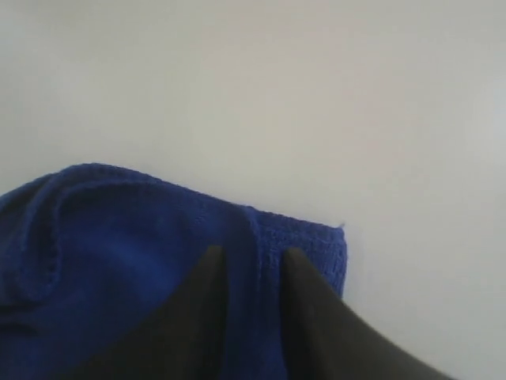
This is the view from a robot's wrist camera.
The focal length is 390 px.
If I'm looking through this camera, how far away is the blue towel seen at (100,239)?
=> 15.3 cm
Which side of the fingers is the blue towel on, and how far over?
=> 5.8 cm left
